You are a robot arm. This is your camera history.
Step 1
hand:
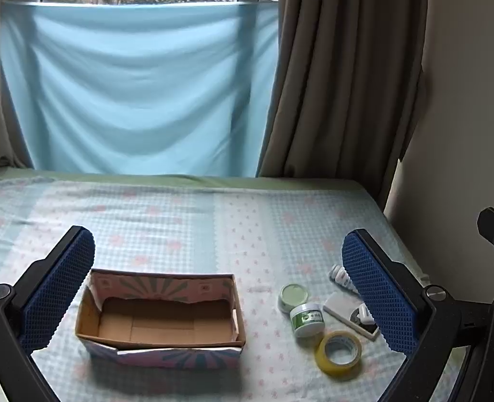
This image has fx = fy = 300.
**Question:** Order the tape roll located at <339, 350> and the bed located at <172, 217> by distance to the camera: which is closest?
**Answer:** the tape roll

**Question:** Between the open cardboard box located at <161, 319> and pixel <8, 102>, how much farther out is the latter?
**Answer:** 0.226 m

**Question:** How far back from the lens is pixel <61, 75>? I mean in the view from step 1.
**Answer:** 0.729 m

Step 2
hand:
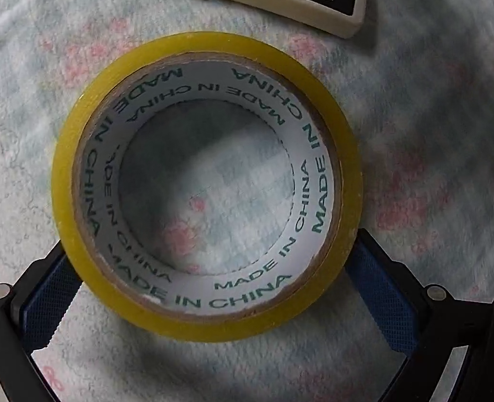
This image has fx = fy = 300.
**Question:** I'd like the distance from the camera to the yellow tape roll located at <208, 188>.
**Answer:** 0.108 m

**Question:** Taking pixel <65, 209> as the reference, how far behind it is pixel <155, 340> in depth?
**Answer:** 0.034 m

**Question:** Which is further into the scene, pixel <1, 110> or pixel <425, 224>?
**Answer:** pixel <425, 224>

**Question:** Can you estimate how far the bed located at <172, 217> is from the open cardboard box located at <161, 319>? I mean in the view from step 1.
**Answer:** 0.281 m

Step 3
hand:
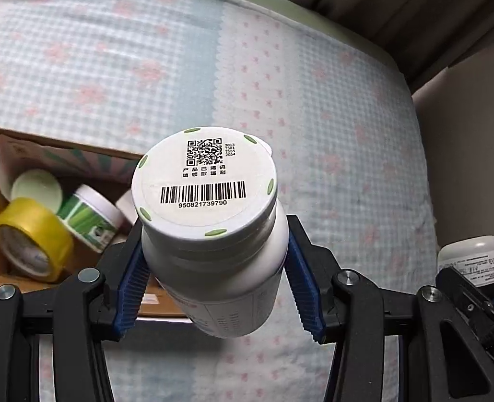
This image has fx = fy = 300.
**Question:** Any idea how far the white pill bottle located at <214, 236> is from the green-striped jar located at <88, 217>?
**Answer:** 0.281 m

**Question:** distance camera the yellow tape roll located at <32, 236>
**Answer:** 0.238 m

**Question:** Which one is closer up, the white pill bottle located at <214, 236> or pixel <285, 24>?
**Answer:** the white pill bottle located at <214, 236>

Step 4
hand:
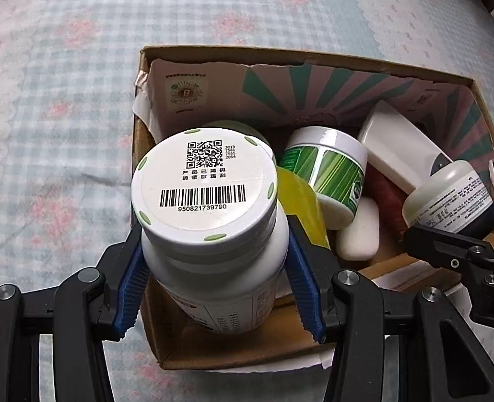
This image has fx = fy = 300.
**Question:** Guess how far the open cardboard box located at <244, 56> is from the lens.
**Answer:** 0.165 m

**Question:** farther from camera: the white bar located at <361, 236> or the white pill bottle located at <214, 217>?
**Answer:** the white bar

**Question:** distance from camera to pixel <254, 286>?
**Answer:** 0.095 m

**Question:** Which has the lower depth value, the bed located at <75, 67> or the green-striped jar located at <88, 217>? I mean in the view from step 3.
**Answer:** the green-striped jar

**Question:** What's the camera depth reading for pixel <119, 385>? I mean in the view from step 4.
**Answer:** 0.177 m

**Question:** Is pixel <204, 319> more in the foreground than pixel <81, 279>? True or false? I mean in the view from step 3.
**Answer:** false

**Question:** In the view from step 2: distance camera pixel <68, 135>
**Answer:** 0.073 m

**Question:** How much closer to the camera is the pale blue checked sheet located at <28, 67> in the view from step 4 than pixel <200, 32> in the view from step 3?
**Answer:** 0.290 m

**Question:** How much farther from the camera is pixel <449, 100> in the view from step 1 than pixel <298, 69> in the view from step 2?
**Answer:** 0.576 m

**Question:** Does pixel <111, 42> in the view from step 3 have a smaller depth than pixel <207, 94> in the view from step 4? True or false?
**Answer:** false

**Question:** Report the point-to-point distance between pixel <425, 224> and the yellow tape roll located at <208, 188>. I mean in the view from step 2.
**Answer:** 0.102 m

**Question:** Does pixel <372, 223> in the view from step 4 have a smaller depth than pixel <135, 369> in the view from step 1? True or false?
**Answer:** true

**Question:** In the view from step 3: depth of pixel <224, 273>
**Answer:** 0.091 m

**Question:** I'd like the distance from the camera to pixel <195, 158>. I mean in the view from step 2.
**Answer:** 0.107 m

